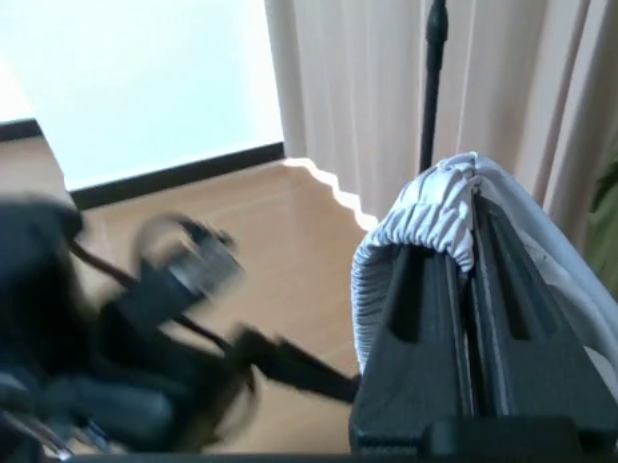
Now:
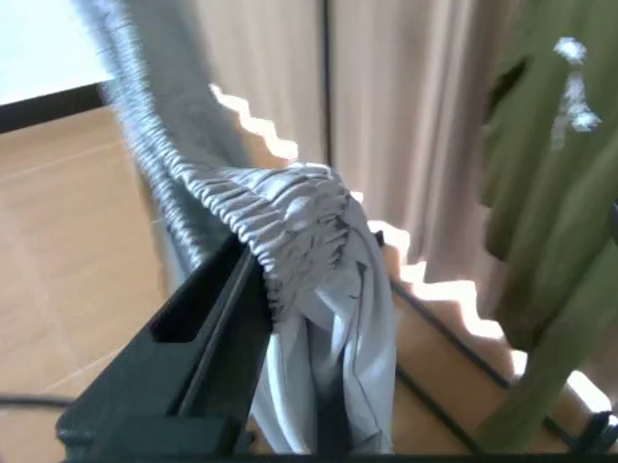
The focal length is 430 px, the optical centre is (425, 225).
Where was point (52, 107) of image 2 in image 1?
[166, 175]
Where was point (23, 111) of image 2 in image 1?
[143, 178]
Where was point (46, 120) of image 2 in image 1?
[159, 186]
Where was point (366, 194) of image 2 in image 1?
hidden
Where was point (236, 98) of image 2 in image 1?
[328, 173]
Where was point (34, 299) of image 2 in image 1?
hidden
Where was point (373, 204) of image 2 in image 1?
hidden
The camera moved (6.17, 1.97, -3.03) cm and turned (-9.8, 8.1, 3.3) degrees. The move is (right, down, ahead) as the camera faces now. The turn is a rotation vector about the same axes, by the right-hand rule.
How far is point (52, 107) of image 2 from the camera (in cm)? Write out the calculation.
In image 1: (166, 175)
Lens distortion: too large to triangulate
Depth ≈ 152.2 cm
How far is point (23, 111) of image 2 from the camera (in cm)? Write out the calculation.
In image 1: (143, 178)
Lens distortion: too large to triangulate
Depth ≈ 146.4 cm
